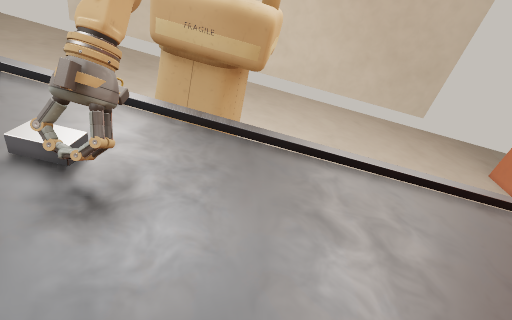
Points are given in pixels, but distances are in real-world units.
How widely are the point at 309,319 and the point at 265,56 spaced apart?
53.2cm

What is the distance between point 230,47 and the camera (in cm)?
61.8

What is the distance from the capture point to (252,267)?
30.5cm

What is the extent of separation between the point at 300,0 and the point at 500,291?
174.79 inches

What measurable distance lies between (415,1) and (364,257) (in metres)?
4.710

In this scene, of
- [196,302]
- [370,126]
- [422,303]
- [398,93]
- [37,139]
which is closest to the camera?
[196,302]

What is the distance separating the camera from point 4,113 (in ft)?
1.435

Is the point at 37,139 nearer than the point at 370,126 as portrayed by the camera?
Yes

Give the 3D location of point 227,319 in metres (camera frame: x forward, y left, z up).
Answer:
(0.251, 0.026, -0.148)

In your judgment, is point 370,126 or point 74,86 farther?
point 370,126

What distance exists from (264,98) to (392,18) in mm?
2326

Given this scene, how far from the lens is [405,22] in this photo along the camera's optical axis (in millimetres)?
3977

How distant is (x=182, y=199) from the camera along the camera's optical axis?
1.212 feet

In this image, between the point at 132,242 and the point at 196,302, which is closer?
the point at 196,302

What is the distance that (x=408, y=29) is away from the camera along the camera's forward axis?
4016mm

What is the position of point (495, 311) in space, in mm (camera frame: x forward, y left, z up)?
(335, -296, -187)

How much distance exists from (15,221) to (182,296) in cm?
19.4

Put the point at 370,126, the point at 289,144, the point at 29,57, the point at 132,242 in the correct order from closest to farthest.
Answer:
1. the point at 132,242
2. the point at 289,144
3. the point at 29,57
4. the point at 370,126

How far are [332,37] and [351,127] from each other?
170.1 cm

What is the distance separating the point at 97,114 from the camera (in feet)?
1.070

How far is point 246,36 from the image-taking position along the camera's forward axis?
1.977ft

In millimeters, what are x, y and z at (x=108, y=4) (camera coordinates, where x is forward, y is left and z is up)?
(315, 171, 181)

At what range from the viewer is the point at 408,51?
4.159 meters
